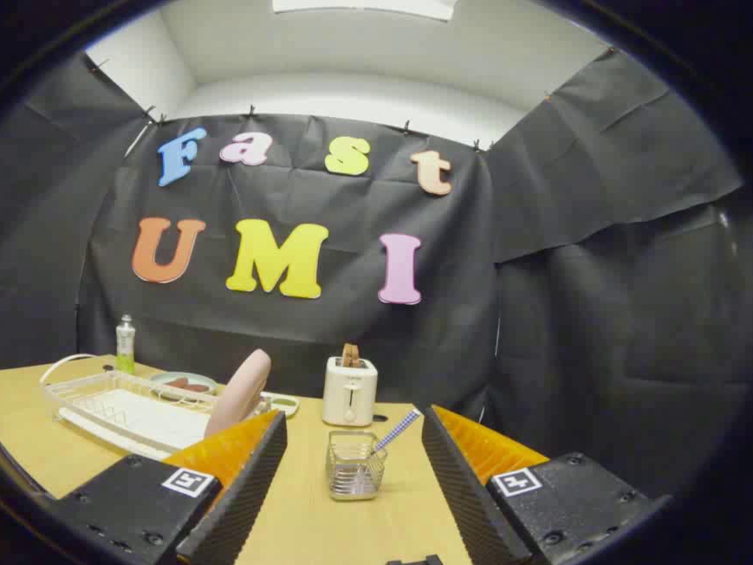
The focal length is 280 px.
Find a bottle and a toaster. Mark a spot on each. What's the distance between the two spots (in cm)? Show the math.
Bottle: at (125, 345), depth ≈ 58.2 cm
Toaster: at (349, 390), depth ≈ 61.6 cm
Gap in the image plane ≈ 65.8 cm
Depth gap = 61.6 - 58.2 = 3.4 cm
Straight-line distance = √(gap in the image plane² + depth gap²) = √(65.8² + 3.4²) = 65.9 cm
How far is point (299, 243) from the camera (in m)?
1.00
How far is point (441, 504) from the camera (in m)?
0.29
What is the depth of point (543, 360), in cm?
75.2
